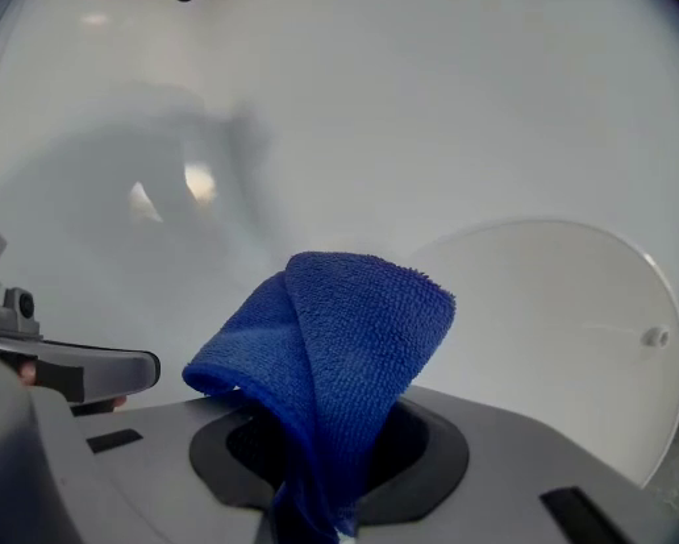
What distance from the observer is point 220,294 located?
1.726 ft

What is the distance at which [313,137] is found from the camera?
0.442 m

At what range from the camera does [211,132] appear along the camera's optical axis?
1.702 feet

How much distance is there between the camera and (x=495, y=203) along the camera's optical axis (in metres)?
0.317

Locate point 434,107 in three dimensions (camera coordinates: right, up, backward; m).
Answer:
(0.189, 0.327, -0.311)

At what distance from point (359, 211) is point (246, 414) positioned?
1.450ft

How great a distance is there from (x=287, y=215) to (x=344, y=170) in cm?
20.7

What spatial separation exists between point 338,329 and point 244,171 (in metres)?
0.682

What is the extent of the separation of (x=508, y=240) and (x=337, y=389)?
1.414 ft

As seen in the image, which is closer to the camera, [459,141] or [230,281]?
[459,141]

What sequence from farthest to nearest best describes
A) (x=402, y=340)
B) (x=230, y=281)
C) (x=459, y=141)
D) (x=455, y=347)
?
(x=230, y=281) → (x=455, y=347) → (x=459, y=141) → (x=402, y=340)

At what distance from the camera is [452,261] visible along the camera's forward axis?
38.7cm

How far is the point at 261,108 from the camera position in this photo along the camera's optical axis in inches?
18.70

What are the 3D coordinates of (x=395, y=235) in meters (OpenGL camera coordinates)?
(0.123, 0.082, -0.429)

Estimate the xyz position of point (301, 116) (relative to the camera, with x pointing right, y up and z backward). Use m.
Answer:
(-0.093, 0.399, -0.434)

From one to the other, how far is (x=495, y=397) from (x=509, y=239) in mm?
371

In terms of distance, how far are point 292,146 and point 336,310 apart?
0.534 meters

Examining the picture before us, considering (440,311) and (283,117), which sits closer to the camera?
(440,311)

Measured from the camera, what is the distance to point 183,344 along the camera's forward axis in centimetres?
41.8

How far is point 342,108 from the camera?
15.31 inches

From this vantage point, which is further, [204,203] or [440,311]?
[204,203]

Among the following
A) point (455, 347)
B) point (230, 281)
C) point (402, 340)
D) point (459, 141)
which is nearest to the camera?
point (402, 340)

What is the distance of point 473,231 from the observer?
0.352 metres
